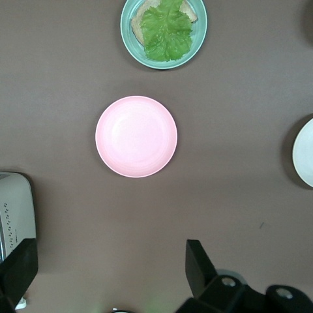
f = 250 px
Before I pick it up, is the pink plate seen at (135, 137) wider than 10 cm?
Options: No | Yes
Yes
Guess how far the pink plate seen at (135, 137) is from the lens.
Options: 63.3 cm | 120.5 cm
63.3 cm
